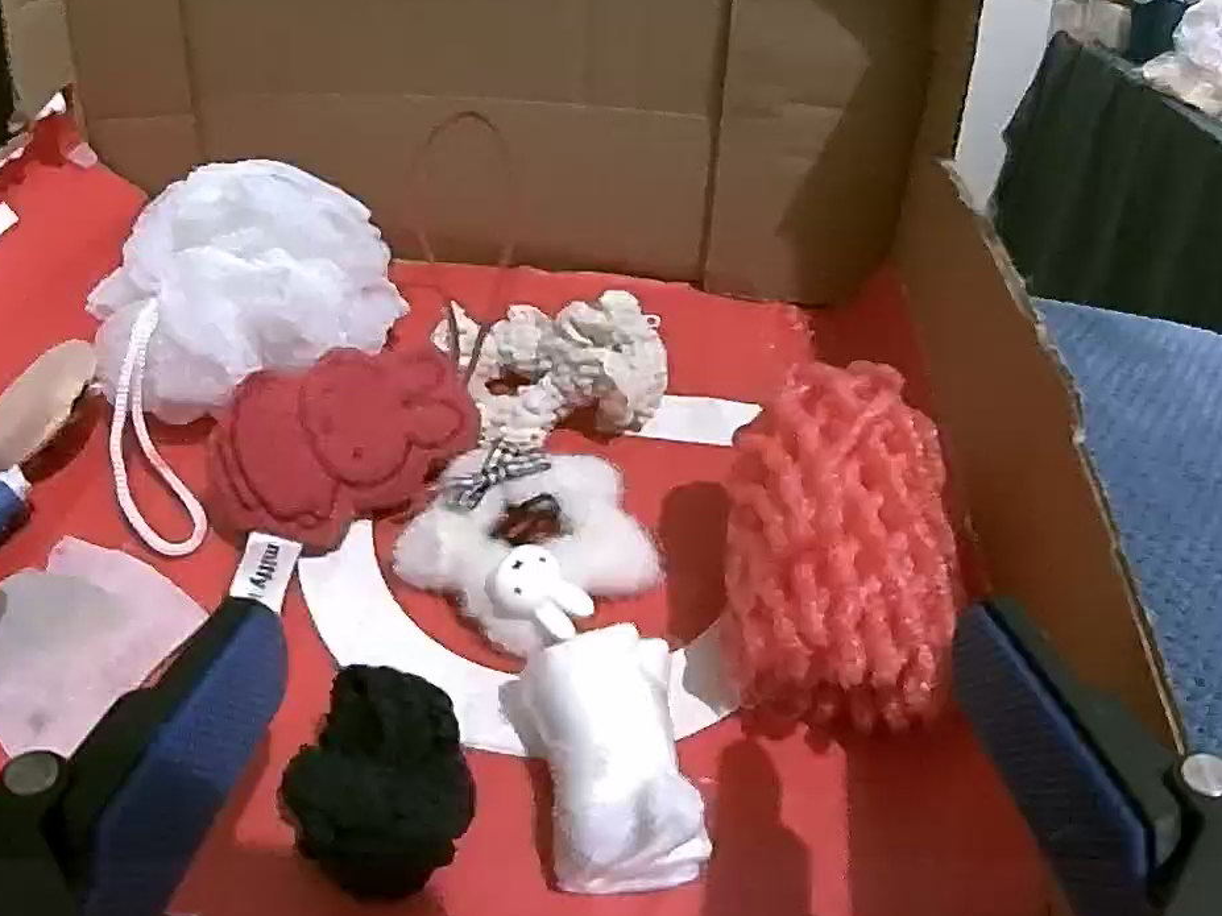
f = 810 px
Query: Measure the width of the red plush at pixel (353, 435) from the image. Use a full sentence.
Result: The red plush at pixel (353, 435) measures 3.7 cm across.
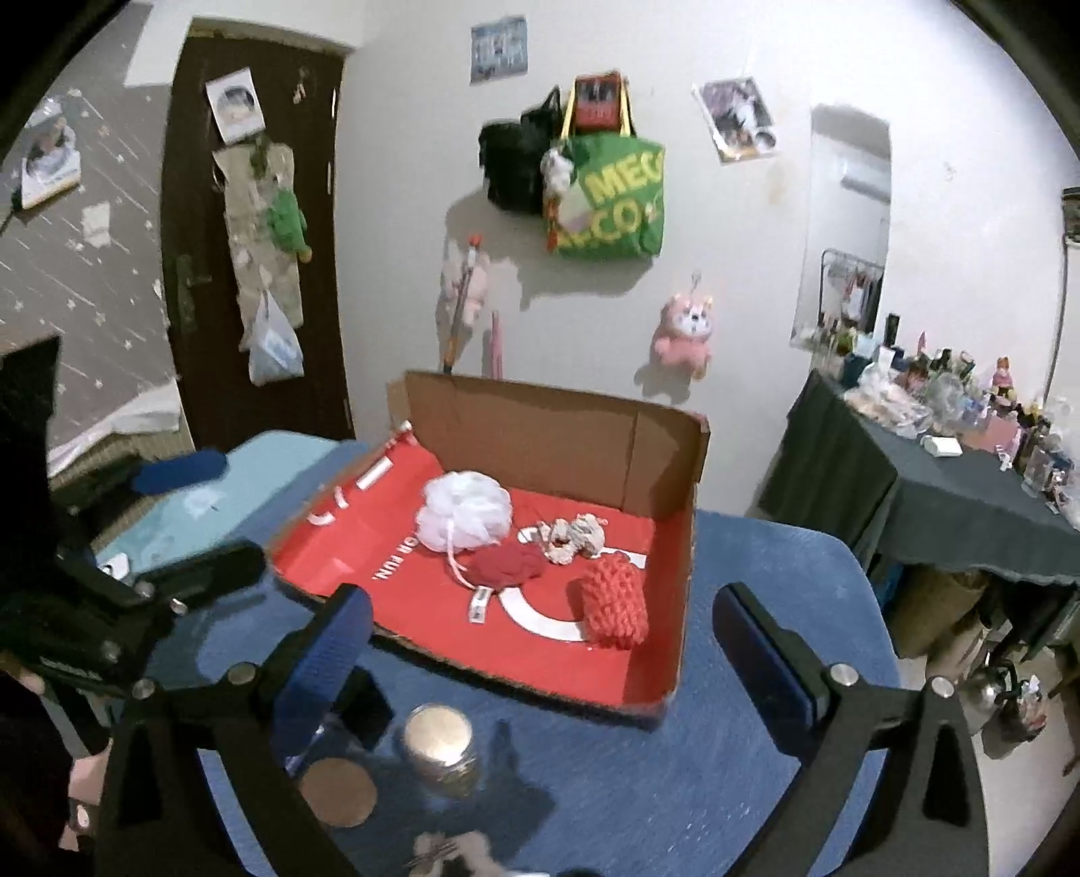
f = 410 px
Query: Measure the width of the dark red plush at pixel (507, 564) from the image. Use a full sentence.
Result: The dark red plush at pixel (507, 564) measures 4.0 cm across.
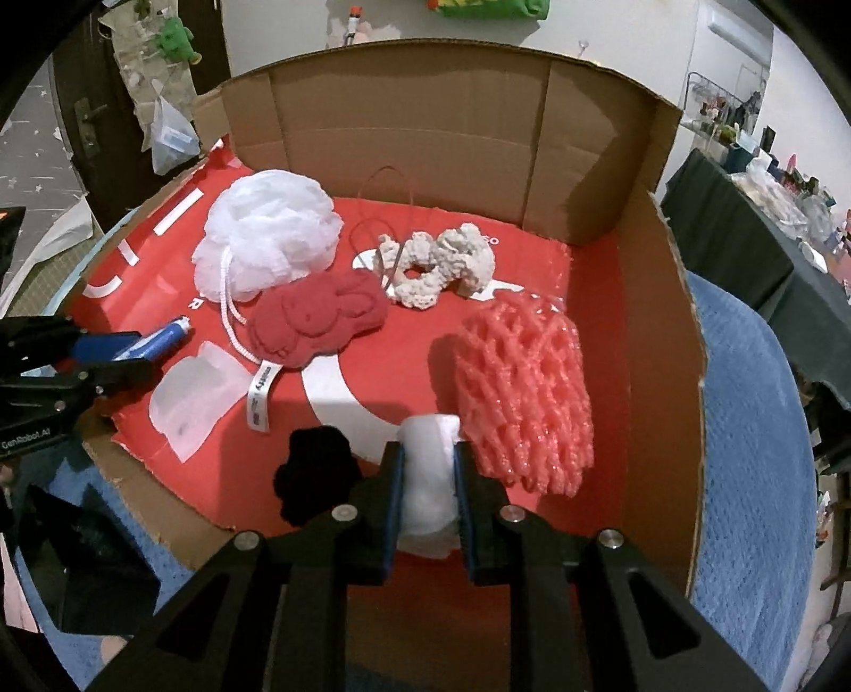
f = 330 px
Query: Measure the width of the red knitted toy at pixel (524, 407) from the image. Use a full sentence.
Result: The red knitted toy at pixel (524, 407) measures 4.6 cm across.
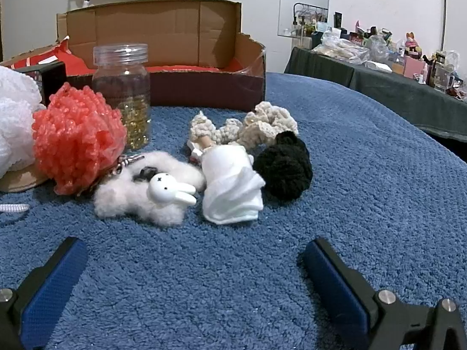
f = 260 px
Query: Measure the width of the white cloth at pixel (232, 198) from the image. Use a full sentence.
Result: The white cloth at pixel (232, 198) measures 2.9 cm across.
